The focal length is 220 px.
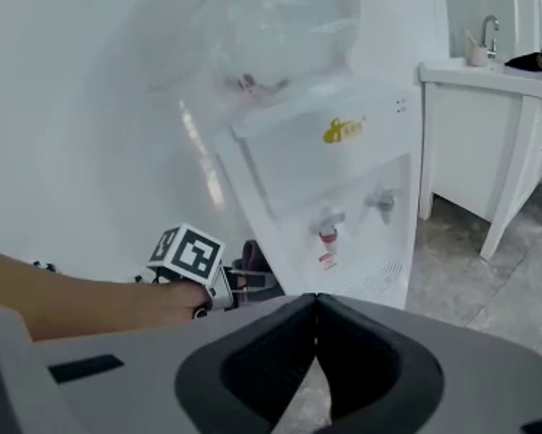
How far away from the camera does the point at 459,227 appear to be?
87.2cm

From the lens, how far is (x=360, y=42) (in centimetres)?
53.6

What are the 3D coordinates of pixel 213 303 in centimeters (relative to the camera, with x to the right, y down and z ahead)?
(-7.9, 11.7, 29.9)

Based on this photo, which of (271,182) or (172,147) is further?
(172,147)

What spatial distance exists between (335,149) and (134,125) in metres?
0.58

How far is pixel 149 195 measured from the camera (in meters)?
0.66

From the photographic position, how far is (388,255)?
430 mm

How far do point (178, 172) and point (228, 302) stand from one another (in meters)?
0.47

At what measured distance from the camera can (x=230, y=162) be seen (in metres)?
0.23

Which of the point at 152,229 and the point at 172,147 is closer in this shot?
the point at 172,147

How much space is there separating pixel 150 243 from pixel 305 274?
0.59m

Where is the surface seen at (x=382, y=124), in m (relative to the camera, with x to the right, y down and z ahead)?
(0.138, -0.116, 0.235)

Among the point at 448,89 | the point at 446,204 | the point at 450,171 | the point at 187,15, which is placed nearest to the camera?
the point at 187,15

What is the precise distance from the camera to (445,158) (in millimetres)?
716

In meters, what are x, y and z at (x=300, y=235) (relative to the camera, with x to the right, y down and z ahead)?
(0.045, 0.028, 0.337)

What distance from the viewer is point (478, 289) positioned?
2.121ft

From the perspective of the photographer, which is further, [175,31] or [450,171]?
[450,171]

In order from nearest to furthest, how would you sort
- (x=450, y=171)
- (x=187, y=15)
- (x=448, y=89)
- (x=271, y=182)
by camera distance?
(x=271, y=182) < (x=187, y=15) < (x=448, y=89) < (x=450, y=171)

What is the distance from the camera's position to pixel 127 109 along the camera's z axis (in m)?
0.53

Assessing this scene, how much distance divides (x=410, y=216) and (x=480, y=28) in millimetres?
1285

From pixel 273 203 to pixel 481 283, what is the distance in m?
1.00

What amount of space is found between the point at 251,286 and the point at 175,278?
0.11 metres

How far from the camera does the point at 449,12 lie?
19.90 inches
